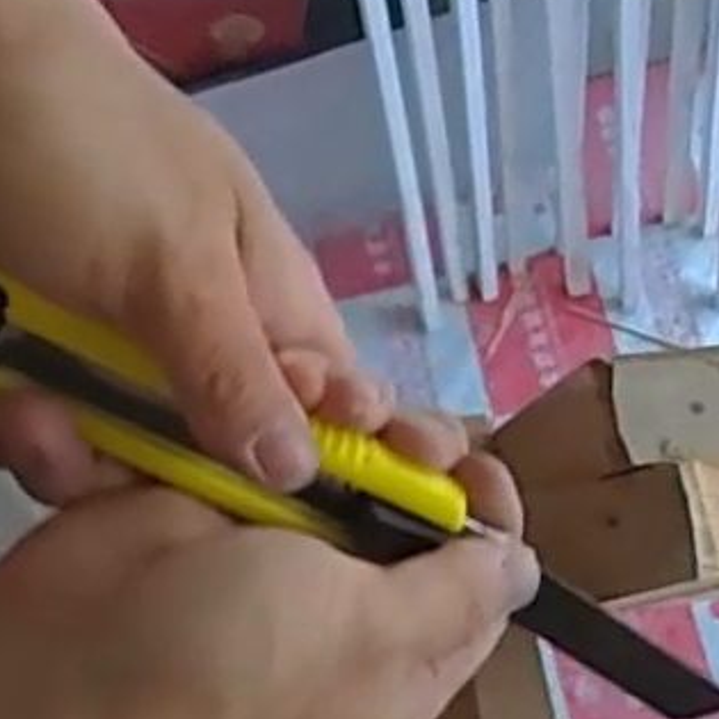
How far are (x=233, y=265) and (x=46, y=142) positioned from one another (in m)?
0.043

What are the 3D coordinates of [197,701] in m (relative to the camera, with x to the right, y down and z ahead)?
(-0.031, 0.066, 0.255)

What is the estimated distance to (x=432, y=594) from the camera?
295 mm

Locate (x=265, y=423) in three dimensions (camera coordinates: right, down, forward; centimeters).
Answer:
(-2.0, 1.4, 28.0)

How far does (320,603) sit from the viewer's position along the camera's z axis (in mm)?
271

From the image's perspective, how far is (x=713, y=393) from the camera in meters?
0.348

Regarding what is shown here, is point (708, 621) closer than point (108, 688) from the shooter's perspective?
No

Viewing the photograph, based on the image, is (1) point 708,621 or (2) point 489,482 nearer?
(2) point 489,482

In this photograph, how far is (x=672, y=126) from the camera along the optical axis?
6.698 feet

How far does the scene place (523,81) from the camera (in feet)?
5.723

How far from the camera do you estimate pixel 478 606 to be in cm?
30.6

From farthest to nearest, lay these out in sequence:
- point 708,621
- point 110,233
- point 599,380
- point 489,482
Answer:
point 708,621 → point 599,380 → point 489,482 → point 110,233

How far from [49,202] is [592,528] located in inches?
6.54

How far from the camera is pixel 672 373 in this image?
34.6 centimetres

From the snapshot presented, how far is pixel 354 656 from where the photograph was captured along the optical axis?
27.3 centimetres

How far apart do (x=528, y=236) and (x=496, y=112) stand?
31.1cm

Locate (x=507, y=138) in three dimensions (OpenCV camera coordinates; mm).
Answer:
(210, -313, 1852)

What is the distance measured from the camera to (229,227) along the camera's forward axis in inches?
10.60

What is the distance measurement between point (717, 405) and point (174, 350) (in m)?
0.156

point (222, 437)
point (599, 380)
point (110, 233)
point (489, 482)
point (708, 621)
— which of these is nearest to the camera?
point (110, 233)

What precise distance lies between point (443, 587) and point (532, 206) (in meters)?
1.796

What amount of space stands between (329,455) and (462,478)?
0.119 feet

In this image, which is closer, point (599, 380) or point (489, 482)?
point (489, 482)
